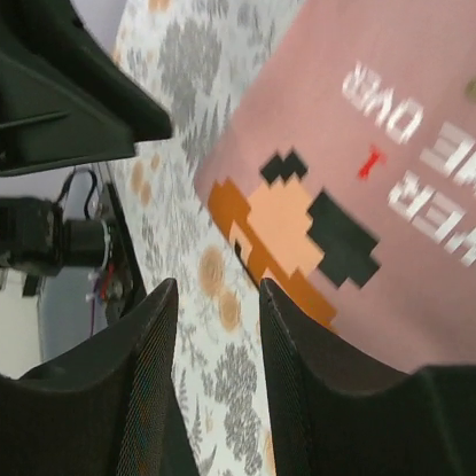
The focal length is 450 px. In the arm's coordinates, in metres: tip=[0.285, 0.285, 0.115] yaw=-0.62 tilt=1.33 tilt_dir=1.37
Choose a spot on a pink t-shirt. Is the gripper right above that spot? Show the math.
Pink t-shirt: pixel (396, 172)
Going straight down, the gripper lands at: (367, 296)
Gap right in the picture ≈ 0.023 m
Gap up in the picture ≈ 0.046 m
Picture right, in the arm's axes = (cos(yaw), sin(yaw)) = (cos(-0.62), sin(-0.62)) = (0.814, -0.581)
Picture up, in the arm's axes = (-sin(yaw), cos(yaw)) = (0.581, 0.814)
Move = gap right × picture right + gap up × picture up = 0.023 × (0.814, -0.581) + 0.046 × (0.581, 0.814) = (0.045, 0.024) m
Target = tip + move = (0.285, 0.285) + (0.045, 0.024) = (0.330, 0.309) m
Distance to move = √(0.045² + 0.024²) = 0.051 m
Lined up (within 0.02 m)? 0.051 ≥ 0.02, so no
